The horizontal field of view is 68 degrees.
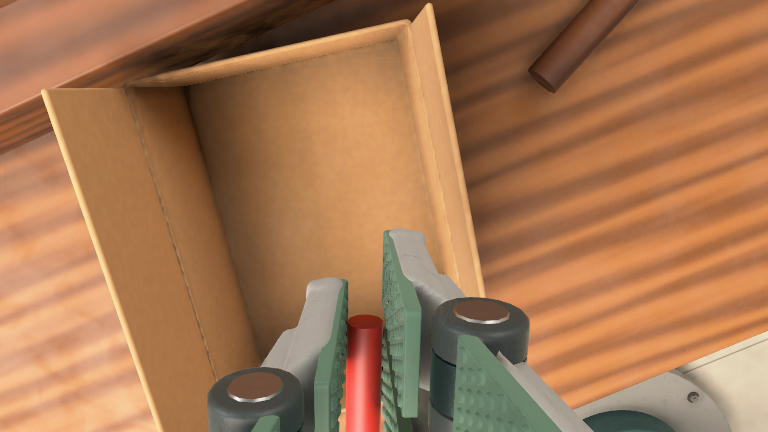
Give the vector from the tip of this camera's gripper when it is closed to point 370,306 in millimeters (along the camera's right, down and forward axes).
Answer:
(-5, 32, 270)

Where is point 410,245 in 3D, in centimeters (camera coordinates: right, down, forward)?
(0.8, 0.9, 16.6)

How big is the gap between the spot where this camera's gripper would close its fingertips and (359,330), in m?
0.011

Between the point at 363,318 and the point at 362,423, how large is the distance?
0.035 meters

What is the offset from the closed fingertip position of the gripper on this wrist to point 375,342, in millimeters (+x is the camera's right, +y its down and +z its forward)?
(3, 2, 13)

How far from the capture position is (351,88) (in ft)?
1.326

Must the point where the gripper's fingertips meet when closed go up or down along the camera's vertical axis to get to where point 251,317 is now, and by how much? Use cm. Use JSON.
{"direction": "down", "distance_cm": 4.0}

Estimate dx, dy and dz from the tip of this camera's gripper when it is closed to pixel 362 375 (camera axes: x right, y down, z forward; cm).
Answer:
(-0.1, 1.3, 1.4)

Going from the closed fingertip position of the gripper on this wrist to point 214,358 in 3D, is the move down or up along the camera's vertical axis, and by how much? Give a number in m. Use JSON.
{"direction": "down", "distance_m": 0.048}

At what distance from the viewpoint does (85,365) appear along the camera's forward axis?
1.467 ft

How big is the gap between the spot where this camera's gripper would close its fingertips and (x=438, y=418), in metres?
0.057

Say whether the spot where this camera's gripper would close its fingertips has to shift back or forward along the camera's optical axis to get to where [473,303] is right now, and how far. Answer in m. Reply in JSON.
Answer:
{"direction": "back", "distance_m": 0.051}

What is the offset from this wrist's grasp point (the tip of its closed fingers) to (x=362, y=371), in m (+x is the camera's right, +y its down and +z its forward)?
(-0.001, 0.012, 0.013)

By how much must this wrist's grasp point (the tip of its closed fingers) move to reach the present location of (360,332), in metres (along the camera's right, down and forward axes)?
(-0.002, -0.001, 0.010)

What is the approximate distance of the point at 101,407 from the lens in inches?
17.94

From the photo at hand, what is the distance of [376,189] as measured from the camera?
0.421m

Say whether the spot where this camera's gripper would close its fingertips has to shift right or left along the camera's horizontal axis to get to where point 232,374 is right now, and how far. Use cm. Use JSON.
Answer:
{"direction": "left", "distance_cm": 2.7}

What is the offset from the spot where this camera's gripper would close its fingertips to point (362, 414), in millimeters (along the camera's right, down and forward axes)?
(-1, 27, 17)
